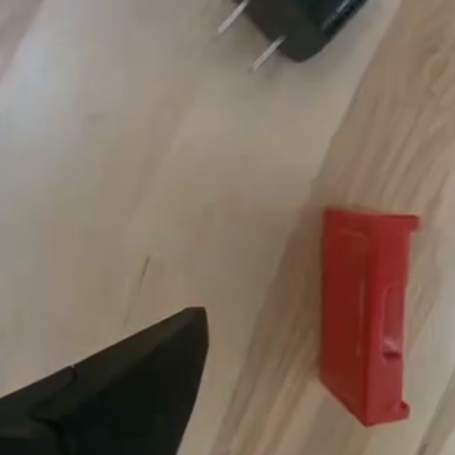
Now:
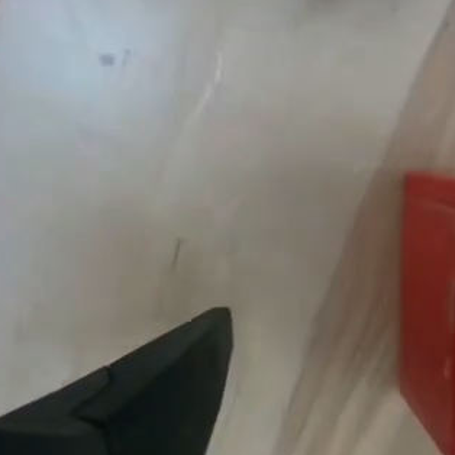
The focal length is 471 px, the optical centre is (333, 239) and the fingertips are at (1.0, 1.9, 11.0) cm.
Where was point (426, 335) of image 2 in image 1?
[342, 329]
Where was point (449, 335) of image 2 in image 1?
[360, 326]
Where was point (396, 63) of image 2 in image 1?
[318, 128]
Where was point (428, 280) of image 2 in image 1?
[343, 287]
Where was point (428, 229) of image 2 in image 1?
[342, 249]
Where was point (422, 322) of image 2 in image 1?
[339, 320]
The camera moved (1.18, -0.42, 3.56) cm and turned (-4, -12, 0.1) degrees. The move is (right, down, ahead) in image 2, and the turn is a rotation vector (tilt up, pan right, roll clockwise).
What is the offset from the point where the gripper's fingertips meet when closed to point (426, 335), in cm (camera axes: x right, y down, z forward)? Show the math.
Same point in image 1: (342, 329)
Lens distortion: small
With the camera's turn undone = (342, 329) rotated by (4, 12, -0.1) degrees = (442, 297)
Parallax in y = 297 − 335 = -38 px
Pixels from centre = 297 − 239 = 58 px
Depth = (focal length × move down − pixels from centre × move ahead) / parallax = (471 × (-0.42) − 58 × 3.56) / (-38) = (-197.82 − 206.48) / (-38) = -404.3 / (-38) = 10.6 cm
Right of the camera = (x − centre x) × depth / focal length = (426 − 333) × 10.6 / 471 = 2.1 cm
Down from the camera = (y − centre y) × depth / focal length = (335 − 239) × 10.6 / 471 = 2.2 cm
Offset = (right, down, depth) − fingertips = (2.1, 2.2, 10.6) − (1.0, 1.9, 11.0) = (1.1, 0.3, -0.4) cm
Between the fingers? yes
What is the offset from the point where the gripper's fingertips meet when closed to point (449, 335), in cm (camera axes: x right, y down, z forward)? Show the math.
Same point in image 1: (360, 326)
Lens distortion: small
With the camera's turn undone = (360, 326) rotated by (4, 12, -0.1) degrees = (461, 295)
Parallax in y = 295 − 335 = -40 px
Pixels from centre = 295 − 239 = 56 px
Depth = (focal length × move down − pixels from centre × move ahead) / parallax = (471 × (-0.42) − 56 × 3.56) / (-40) = (-197.82 − 199.36) / (-40) = -397.18 / (-40) = 9.9 cm
Right of the camera = (x − centre x) × depth / focal length = (449 − 333) × 9.9 / 471 = 2.4 cm
Down from the camera = (y − centre y) × depth / focal length = (335 − 239) × 9.9 / 471 = 2.0 cm
Offset = (right, down, depth) − fingertips = (2.4, 2.0, 9.9) − (1.0, 1.9, 11.0) = (1.4, 0.1, -1.1) cm
Between the fingers? yes
